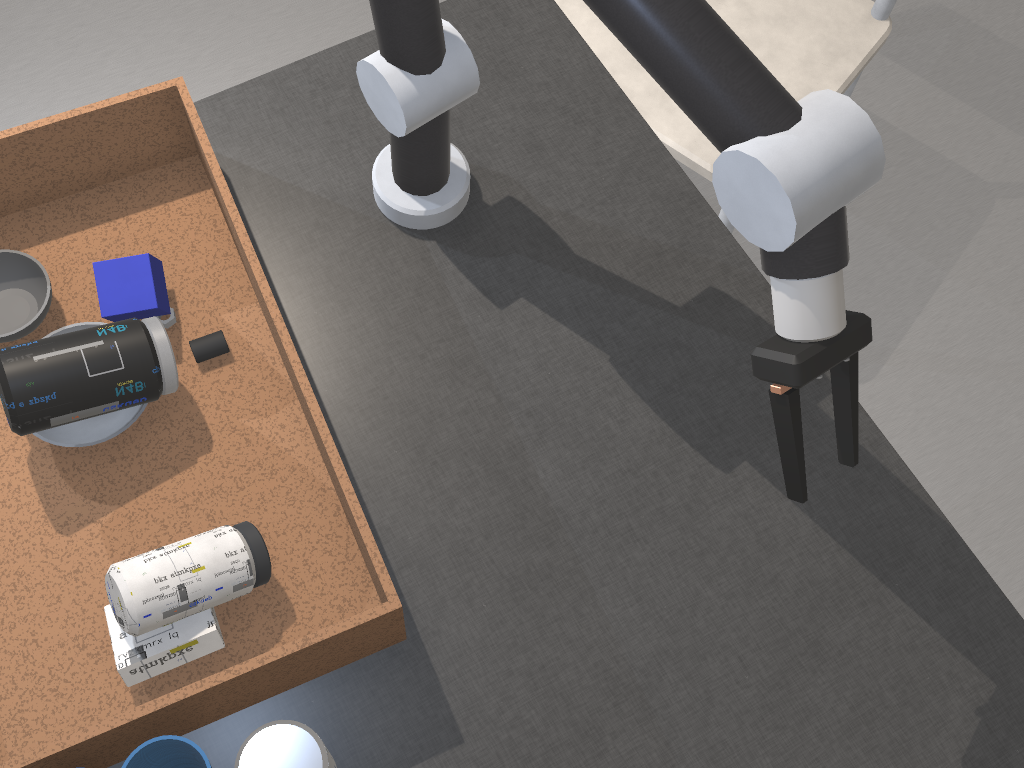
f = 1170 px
Q1. Determine the distance from pixel column 827, row 390 to the jar located at column 85, row 374. (in centimetres)
A1. It comes to 73.0 centimetres.

Q2. How far away from the viewer does the jar located at column 85, row 374 sit, in centimetres?
A2. Its depth is about 105.4 centimetres.

Q3. From the camera, how far is the cylinder located at column 209, row 346, in centimetres?
A3. The cylinder located at column 209, row 346 sits about 117.6 centimetres away.

Q4. Depth of the block located at column 131, row 288 from the viewer, in centimetres?
A4. 114.7 centimetres, roughly.

Q5. What's the distance to pixel column 827, row 390 from the camera position, in centimetres?
A5. Estimated at 121.9 centimetres.

